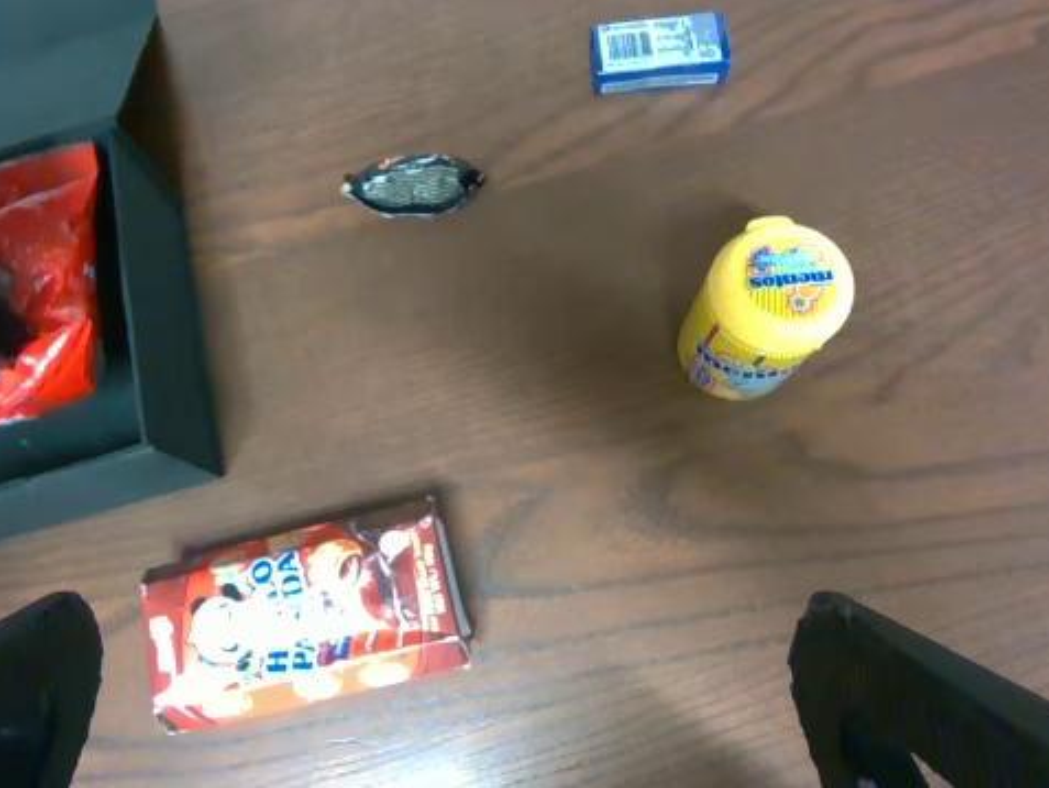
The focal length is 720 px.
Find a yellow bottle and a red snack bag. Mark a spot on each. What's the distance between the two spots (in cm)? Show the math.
Yellow bottle: pixel (773, 302), depth ≈ 28.6 cm
Red snack bag: pixel (308, 615), depth ≈ 31.6 cm
Offset across the image ≈ 23.5 cm
Depth offset = 31.6 − 28.6 = 3.0 cm
Straight-line distance = √(offset across the image² + depth offset²) = √(23.5² + 3.0²) = 23.7 cm
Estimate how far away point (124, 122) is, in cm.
47.6
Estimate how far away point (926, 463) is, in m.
0.347
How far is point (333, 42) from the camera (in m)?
0.473
